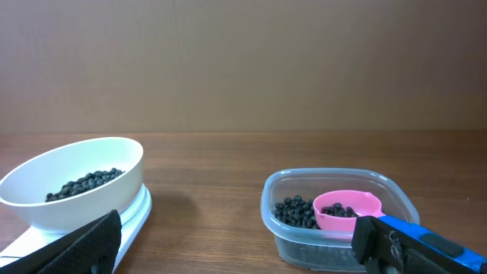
Question: Across and up/down, how far is the scale at 34,239 from where the TCP is pointing, in cm?
Answer: I'd say 26.7 cm to the left and 18.0 cm down.

Question: How much more forward travel do the fingers need to be level with the pink scoop at 366,204, in cm?
Answer: 17.2 cm forward.

Question: how far forward must the claw go to be level with the scale at 34,239
(Unit: cm)
Answer: 15.7 cm or so.

Question: The pink scoop at 366,204, left or right of the fingertips, and how much, in cm?
Answer: 15.5 cm to the right, approximately.

Question: The bowl at 38,178: nearer than 20 cm to the end effector's fingertips?
Answer: no

